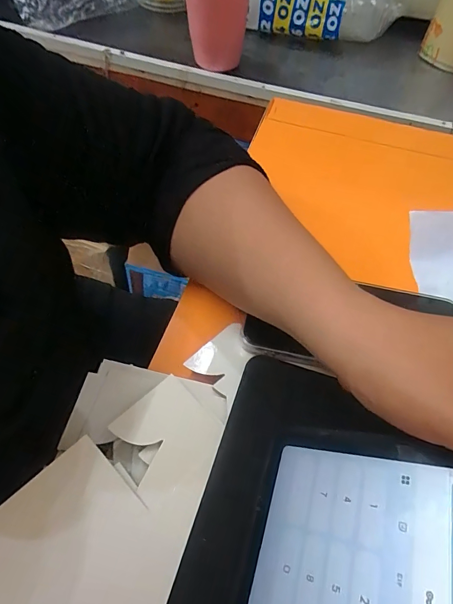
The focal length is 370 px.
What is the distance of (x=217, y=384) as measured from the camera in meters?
0.257

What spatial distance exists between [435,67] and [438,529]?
585 mm

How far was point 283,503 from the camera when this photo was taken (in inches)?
7.91

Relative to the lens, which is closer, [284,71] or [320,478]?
[320,478]

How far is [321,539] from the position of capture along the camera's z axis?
0.178m

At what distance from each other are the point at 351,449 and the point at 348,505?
26 mm

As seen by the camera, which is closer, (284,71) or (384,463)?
(384,463)

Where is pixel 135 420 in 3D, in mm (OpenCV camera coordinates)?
(-55, 72, 236)

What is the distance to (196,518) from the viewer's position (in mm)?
215

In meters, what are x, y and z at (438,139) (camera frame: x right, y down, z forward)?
(0.240, -0.184, 0.399)

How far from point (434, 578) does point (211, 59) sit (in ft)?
1.763

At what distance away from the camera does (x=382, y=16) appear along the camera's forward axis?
17.88 inches

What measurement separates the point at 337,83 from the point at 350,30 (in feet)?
0.342

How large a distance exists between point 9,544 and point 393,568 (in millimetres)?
181

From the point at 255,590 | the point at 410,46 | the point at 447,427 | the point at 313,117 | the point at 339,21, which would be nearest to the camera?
the point at 447,427

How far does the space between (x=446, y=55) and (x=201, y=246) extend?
49.5 centimetres

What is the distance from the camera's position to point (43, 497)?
0.204m

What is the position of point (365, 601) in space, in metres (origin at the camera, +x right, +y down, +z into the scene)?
(0.058, 0.124, 0.154)

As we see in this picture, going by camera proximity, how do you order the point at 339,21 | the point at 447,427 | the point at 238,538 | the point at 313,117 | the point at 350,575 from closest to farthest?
the point at 447,427 < the point at 350,575 < the point at 238,538 < the point at 313,117 < the point at 339,21

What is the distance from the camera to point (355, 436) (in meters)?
0.195

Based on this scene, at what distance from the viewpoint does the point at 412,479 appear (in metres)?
0.166

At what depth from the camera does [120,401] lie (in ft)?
0.837
